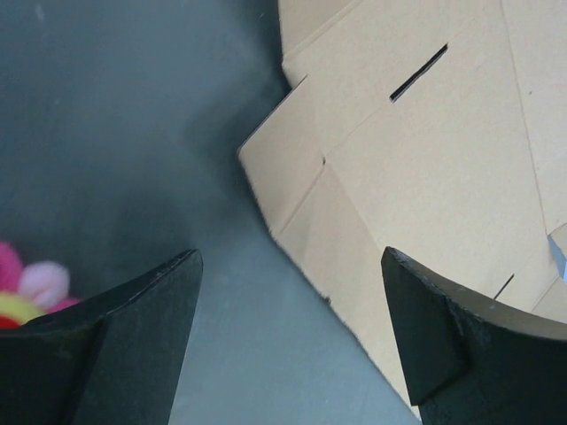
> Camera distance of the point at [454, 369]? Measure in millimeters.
Looks like 83 millimeters.
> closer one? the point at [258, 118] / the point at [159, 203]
The point at [159, 203] is the nearer one.
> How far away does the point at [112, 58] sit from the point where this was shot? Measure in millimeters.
I'd estimate 128 millimeters.
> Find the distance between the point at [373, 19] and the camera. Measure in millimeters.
I'd say 191 millimeters.
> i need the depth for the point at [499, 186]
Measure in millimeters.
307 millimeters or so.
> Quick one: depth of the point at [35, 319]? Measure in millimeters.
It's 78 millimeters away.
